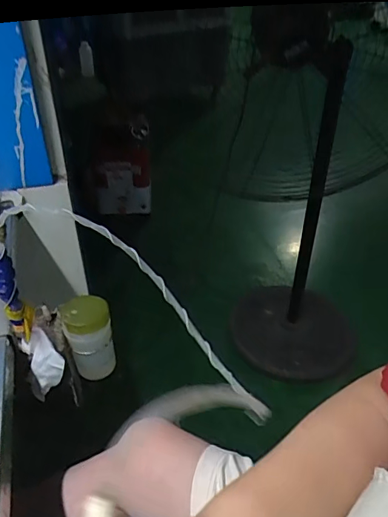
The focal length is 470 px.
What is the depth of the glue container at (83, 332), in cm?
77.0
